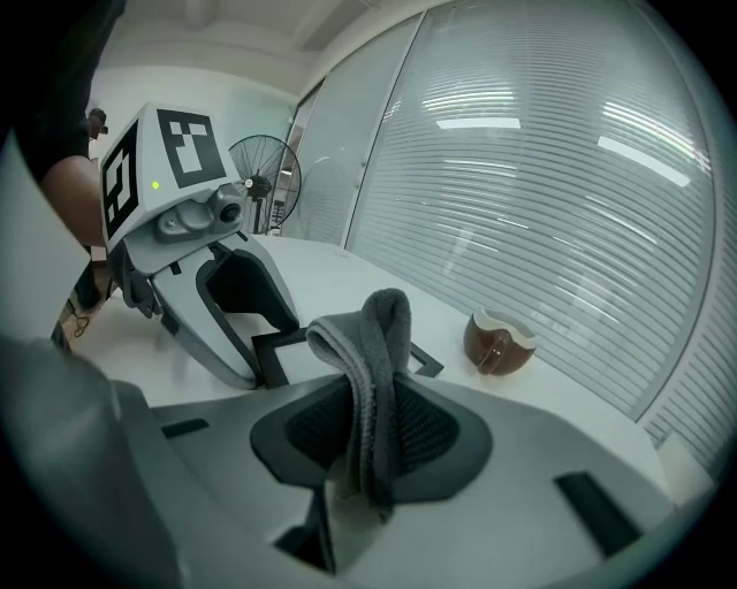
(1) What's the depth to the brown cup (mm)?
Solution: 167 mm.
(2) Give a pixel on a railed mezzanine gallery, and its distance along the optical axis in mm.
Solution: I can't find the railed mezzanine gallery in this picture.
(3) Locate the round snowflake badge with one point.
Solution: I don't see the round snowflake badge anywhere in the frame.
